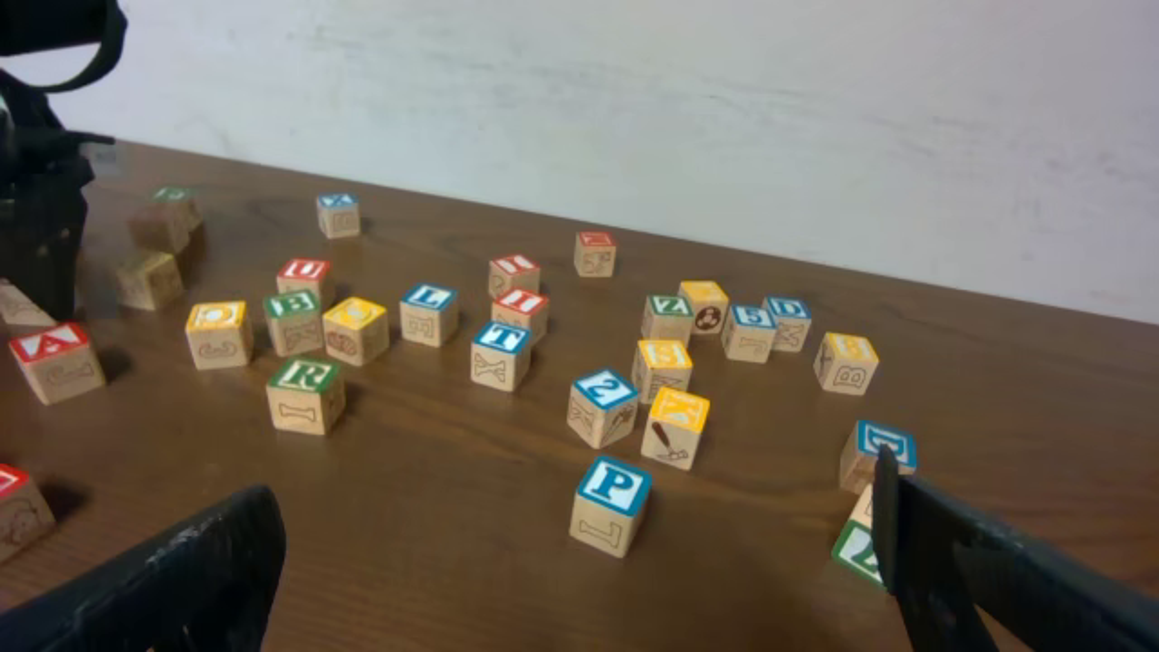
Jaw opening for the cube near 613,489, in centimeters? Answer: 3
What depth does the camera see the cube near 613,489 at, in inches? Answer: 11
